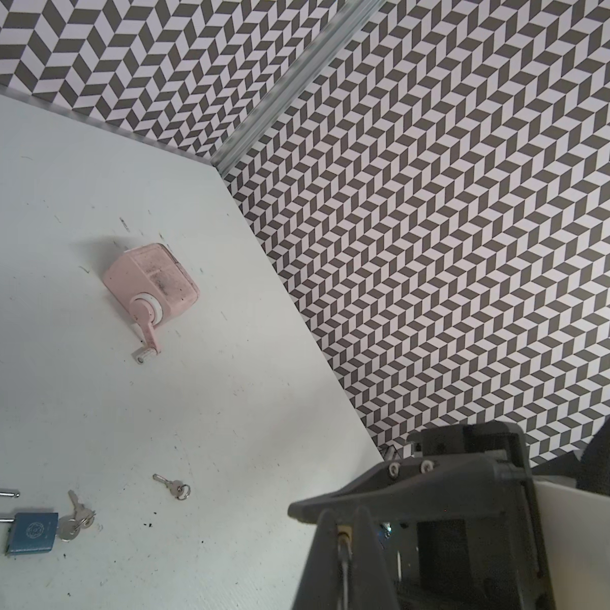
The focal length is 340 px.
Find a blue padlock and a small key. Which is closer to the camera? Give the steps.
Blue padlock: pixel (34, 526), depth ~ 24.0 cm
Small key: pixel (180, 490), depth ~ 34.5 cm
Compare the depths: 24.0 < 34.5
Answer: blue padlock
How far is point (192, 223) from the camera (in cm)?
56.9
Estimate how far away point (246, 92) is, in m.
0.653
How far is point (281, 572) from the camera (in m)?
0.397
